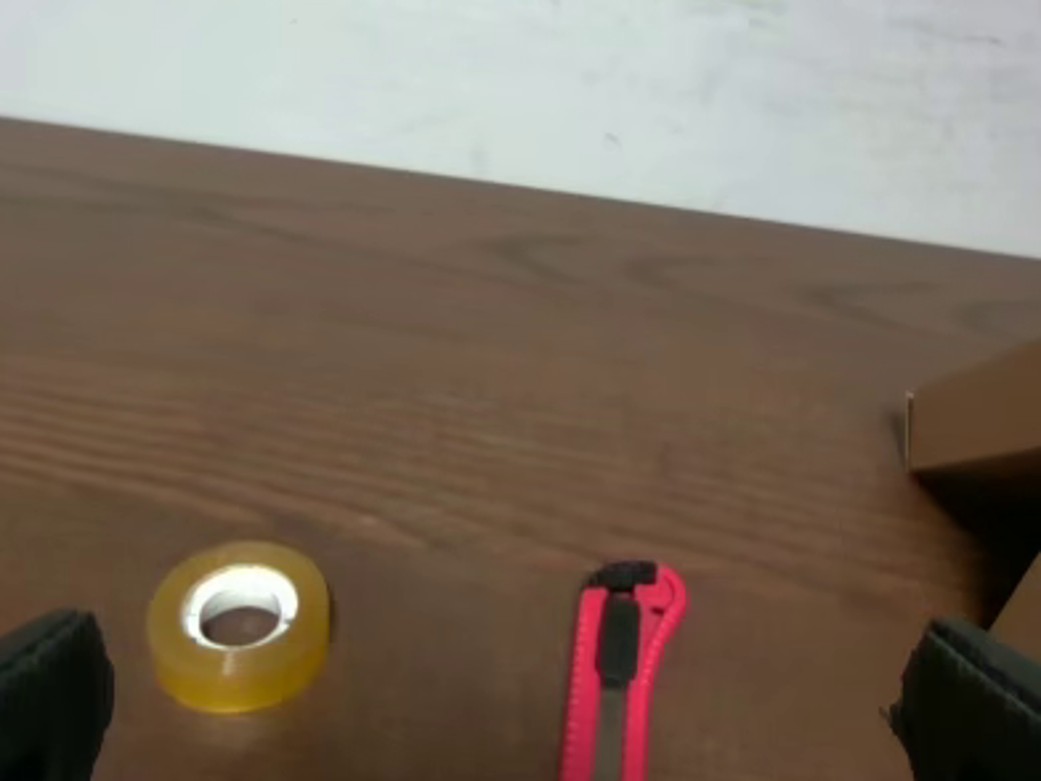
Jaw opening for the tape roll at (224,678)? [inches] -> 2.2 inches.
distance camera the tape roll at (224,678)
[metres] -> 0.258 metres.
